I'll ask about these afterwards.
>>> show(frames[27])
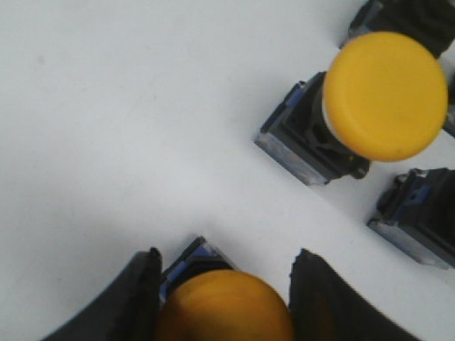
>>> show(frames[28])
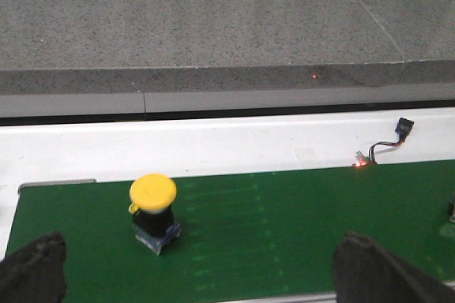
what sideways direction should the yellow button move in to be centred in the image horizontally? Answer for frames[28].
right
